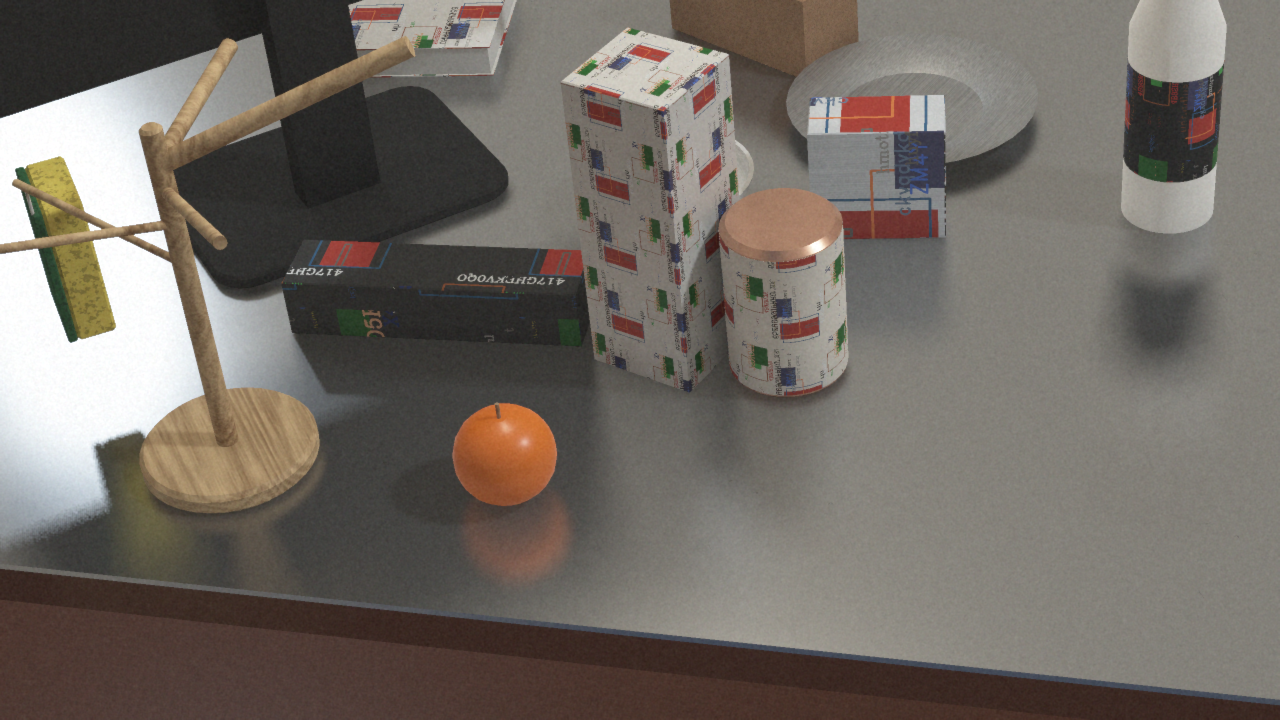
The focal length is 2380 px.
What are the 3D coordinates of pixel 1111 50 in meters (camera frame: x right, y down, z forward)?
(0.346, -0.227, 1.747)

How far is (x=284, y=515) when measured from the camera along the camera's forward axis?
1412mm

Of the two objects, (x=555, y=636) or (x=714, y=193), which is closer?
(x=555, y=636)

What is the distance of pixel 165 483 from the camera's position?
1423 millimetres

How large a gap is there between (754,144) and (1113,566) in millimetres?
492

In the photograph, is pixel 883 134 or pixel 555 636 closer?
pixel 555 636

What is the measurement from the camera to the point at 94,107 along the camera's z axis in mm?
1808

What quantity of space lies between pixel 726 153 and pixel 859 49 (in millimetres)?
366

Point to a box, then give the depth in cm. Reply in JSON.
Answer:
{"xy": [438, 292], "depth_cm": 151.1}

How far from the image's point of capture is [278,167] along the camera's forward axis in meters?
1.70

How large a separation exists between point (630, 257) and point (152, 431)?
31.4 centimetres

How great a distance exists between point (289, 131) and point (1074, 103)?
553mm

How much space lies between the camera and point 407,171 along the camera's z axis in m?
1.68

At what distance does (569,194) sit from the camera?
165.8 centimetres

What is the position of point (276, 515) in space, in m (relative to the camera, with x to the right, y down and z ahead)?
(-0.215, 0.092, 1.412)

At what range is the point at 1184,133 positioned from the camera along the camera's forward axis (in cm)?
151.3

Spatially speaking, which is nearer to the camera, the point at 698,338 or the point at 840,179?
the point at 698,338

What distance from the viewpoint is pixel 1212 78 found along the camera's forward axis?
1.50 meters
